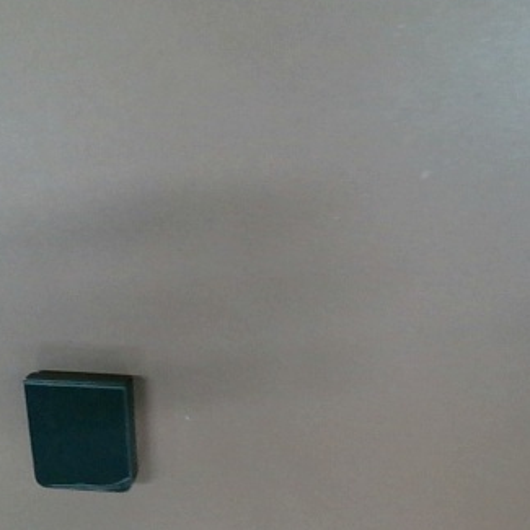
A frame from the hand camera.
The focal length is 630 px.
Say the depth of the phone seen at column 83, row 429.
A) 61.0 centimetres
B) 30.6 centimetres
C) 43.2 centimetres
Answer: C)
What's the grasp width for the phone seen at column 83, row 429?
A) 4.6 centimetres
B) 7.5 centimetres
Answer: B)
